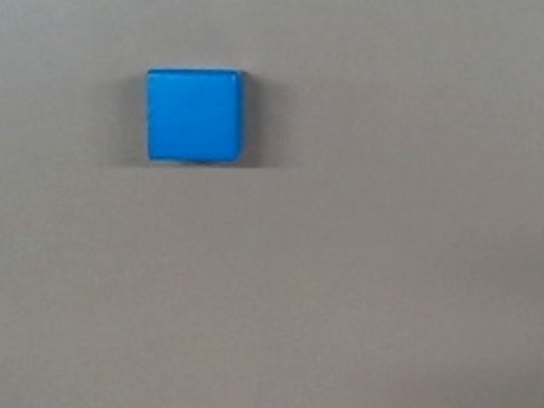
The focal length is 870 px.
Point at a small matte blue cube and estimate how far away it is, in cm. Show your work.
Position in the image: (193, 104)
Edges: (148, 116), (242, 116)
Size in the image = 242 - 148 = 94 px
Real size ≈ 5.2 cm
Distance from the camera = focal length × real size / size in the image = 870 × 5.2 / 94 = 48.1 cm
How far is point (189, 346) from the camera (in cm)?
56.8
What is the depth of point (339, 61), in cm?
51.9
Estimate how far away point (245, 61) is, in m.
0.520
